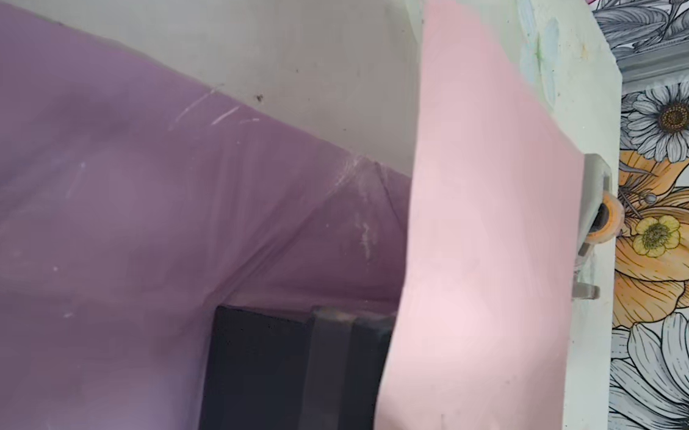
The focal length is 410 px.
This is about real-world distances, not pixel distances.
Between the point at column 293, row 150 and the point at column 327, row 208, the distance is 1.1 inches.
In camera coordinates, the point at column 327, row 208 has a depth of 7.1 inches.
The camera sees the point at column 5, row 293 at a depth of 4.0 inches.
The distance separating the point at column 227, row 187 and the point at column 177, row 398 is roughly 2.7 inches.
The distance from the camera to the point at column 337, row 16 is 7.6 inches.
